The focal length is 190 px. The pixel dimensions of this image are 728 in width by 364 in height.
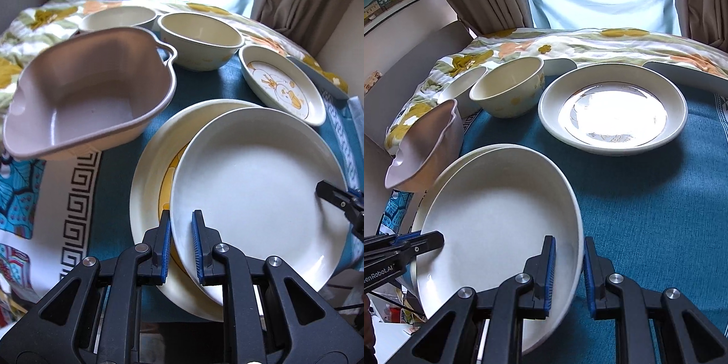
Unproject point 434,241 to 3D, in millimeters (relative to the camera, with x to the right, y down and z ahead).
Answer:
(-116, 58, 161)

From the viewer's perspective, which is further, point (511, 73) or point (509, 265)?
point (511, 73)

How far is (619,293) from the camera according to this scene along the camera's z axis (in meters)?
0.06

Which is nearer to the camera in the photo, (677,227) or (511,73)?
(677,227)

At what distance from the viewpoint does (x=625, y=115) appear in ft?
0.66

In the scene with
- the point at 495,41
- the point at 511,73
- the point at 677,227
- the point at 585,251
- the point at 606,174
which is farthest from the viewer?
the point at 495,41

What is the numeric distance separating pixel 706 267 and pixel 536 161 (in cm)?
17.2

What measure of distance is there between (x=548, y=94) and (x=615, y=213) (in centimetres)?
16.7

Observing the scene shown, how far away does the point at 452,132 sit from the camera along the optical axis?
8.43 inches

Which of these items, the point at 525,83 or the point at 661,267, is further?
the point at 525,83

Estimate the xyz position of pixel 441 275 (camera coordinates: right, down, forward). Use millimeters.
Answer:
(-109, 90, 151)

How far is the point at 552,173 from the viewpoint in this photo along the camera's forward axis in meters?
0.14

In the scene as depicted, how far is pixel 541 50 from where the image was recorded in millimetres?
749

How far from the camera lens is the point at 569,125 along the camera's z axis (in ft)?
0.71

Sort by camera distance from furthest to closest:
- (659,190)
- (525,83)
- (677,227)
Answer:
1. (525,83)
2. (659,190)
3. (677,227)

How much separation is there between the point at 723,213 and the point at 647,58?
70.1 centimetres

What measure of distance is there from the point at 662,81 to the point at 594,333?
0.29 metres

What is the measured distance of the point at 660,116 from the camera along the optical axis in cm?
18.5

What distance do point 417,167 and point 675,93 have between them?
0.41 meters

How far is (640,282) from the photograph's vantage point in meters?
0.12

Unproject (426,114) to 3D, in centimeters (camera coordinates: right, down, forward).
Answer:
(-21.0, -11.9, 26.3)

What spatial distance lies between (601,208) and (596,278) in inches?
3.61

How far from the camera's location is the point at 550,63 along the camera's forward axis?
269 millimetres
